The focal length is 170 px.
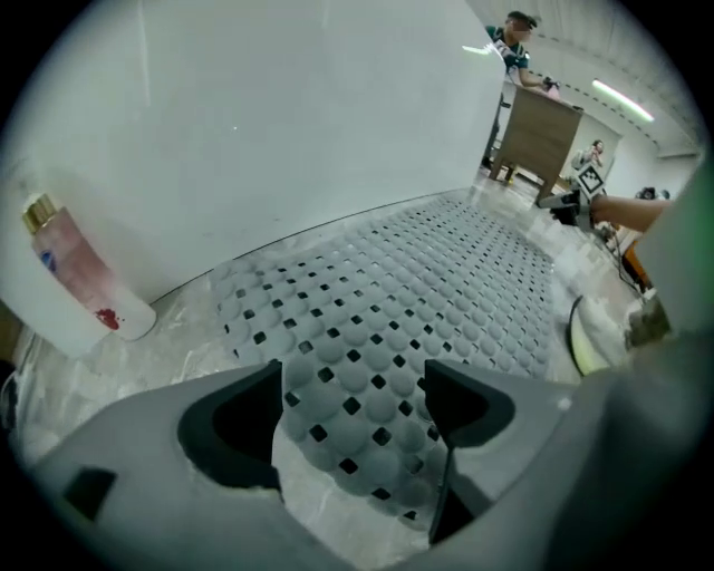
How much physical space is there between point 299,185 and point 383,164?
0.545ft

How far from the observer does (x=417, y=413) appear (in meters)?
0.121

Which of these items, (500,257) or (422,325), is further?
(500,257)

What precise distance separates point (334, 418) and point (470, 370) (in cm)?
11.2

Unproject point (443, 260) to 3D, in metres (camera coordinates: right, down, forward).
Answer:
(0.135, -0.034, 0.252)

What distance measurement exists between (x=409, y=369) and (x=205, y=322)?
0.766 feet

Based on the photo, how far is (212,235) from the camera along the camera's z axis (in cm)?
18.1

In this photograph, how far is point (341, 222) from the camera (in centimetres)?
30.0

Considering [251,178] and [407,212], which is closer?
[251,178]

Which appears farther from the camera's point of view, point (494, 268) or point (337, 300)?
point (494, 268)

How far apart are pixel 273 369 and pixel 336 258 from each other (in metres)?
0.174

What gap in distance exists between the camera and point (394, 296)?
0.202m

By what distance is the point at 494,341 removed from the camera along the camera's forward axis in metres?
0.168

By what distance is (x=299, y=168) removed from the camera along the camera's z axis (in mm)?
202

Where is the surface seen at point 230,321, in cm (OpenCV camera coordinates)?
(-14.6, 4.6, 16.2)

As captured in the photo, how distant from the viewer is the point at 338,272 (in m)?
0.220

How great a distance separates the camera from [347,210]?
0.304 meters

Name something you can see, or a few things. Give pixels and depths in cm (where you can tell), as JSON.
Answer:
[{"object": "wooden cabinet", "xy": [541, 138]}, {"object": "mat", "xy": [424, 268], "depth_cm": 23.8}]
